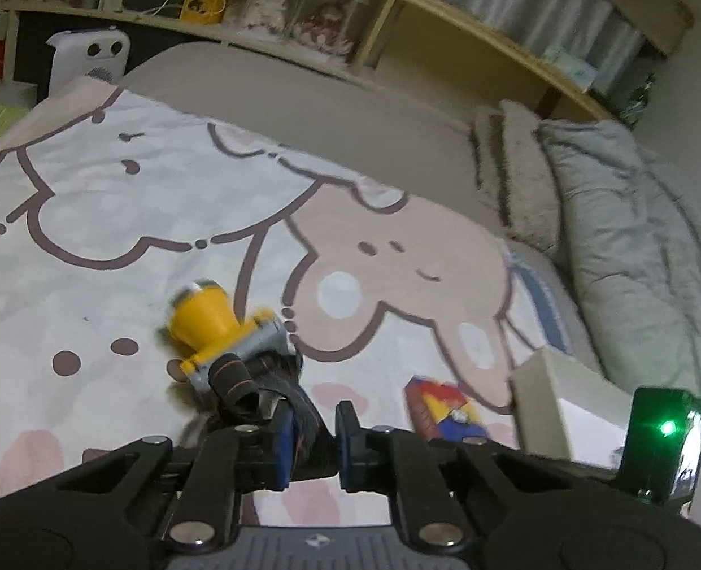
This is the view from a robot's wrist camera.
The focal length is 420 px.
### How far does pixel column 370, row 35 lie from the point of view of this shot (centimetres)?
90.7

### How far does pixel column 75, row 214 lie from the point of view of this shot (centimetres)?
32.0

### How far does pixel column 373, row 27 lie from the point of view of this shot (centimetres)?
89.6

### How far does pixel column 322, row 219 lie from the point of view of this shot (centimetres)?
48.8

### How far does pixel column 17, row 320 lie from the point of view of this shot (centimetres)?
22.5

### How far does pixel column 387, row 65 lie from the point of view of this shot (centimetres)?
119.9

